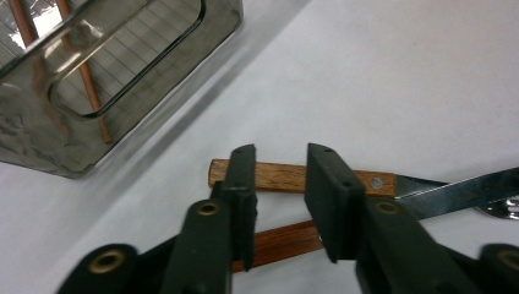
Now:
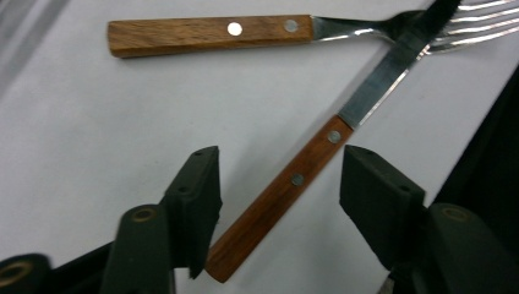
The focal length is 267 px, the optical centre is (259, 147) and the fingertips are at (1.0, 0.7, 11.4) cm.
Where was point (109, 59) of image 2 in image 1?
[204, 188]
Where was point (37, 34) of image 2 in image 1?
[149, 160]
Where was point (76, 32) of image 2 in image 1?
[181, 161]
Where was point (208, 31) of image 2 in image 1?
[300, 178]
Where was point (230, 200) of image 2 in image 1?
out of view
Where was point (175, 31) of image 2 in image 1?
[270, 175]
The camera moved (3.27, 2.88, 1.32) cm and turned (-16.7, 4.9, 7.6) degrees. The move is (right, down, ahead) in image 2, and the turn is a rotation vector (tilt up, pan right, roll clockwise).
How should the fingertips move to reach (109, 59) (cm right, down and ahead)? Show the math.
Match in image 1: (204, 188)
Lens distortion: small
With the camera's turn undone = (204, 188) rotated by (16.7, -4.9, -7.6) degrees = (181, 118)
Shift in x = 181 - 109 = 72 px
Pixels from centre = 181 - 259 = -78 px
Depth = (focal length * move right - pixels from centre * move ahead) / shift = (267 * 3.27 - (-78) * 1.32) / 72 = (873.09 - (-102.96)) / 72 = 976.05 / 72 = 13.6 cm
Right of the camera = (x - centre x) * depth / focal length = (109 - 259) * 13.6 / 267 = -7.6 cm
Down from the camera = (y - centre y) * depth / focal length = (59 - 147) * 13.6 / 267 = -4.5 cm
From the fingertips = (right, down, depth) - fingertips = (-7.6, -4.5, 13.6) - (1.0, 0.7, 11.4) = (-8.6, -5.2, 2.2) cm
Between the fingers? no
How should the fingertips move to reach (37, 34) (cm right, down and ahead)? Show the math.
Match in image 1: (149, 160)
Lens distortion: small
With the camera's turn undone = (149, 160) rotated by (16.7, -4.9, -7.6) degrees = (116, 97)
Shift in x = 116 - 37 = 79 px
Pixels from centre = 116 - 259 = -143 px
Depth = (focal length * move right - pixels from centre * move ahead) / shift = (267 * 3.27 - (-143) * 1.32) / 79 = (873.09 - (-188.76)) / 79 = 1061.85 / 79 = 13.4 cm
Right of the camera ~ -11.3 cm
Down from the camera ~ -5.7 cm
From the fingertips = (right, down, depth) - fingertips = (-11.3, -5.7, 13.4) - (1.0, 0.7, 11.4) = (-12.3, -6.4, 2.0) cm
Between the fingers? no
